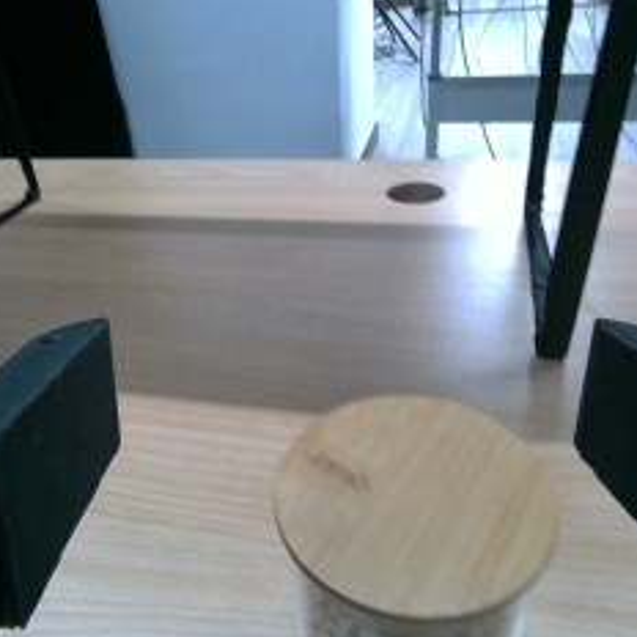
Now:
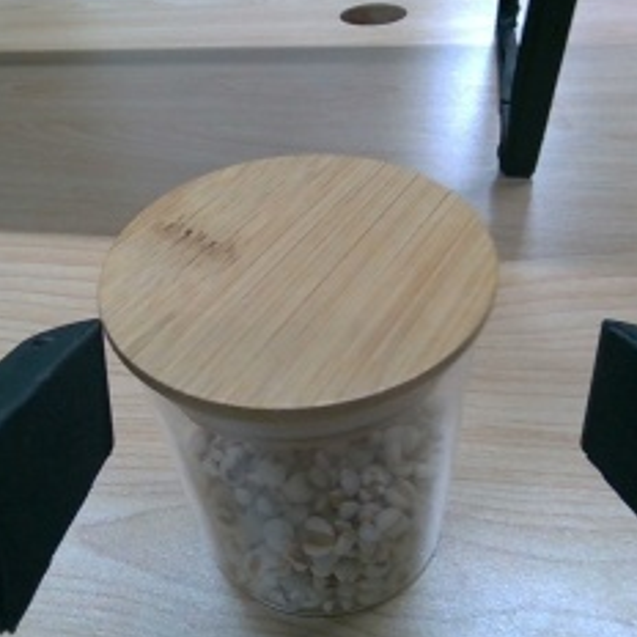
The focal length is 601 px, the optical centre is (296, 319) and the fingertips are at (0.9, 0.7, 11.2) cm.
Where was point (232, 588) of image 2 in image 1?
out of view
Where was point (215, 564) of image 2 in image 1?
out of view
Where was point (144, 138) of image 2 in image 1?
[224, 304]
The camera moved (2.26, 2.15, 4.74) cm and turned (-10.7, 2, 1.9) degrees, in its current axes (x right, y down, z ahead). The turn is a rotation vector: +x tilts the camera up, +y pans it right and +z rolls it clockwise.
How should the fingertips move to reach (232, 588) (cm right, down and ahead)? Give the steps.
Same point in image 1: out of view, so can't triangulate
Estimated depth ~ 14.6 cm
Right of the camera = (x - centre x) * depth / focal length = (232 - 296) * 14.6 / 601 = -1.6 cm
Down from the camera = (y - centre y) * depth / focal length = (588 - 319) * 14.6 / 601 = 6.5 cm
Offset = (right, down, depth) - fingertips = (-1.6, 6.5, 14.6) - (0.9, 0.7, 11.2) = (-2.5, 5.8, 3.4) cm
Between the fingers? no
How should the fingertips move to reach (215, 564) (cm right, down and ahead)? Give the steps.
Same point in image 1: out of view, so can't triangulate
Estimated depth ~ 14.7 cm
Right of the camera = (x - centre x) * depth / focal length = (215 - 296) * 14.7 / 601 = -2.0 cm
Down from the camera = (y - centre y) * depth / focal length = (564 - 319) * 14.7 / 601 = 6.0 cm
Offset = (right, down, depth) - fingertips = (-2.0, 6.0, 14.7) - (0.9, 0.7, 11.2) = (-2.9, 5.3, 3.5) cm
Between the fingers? no
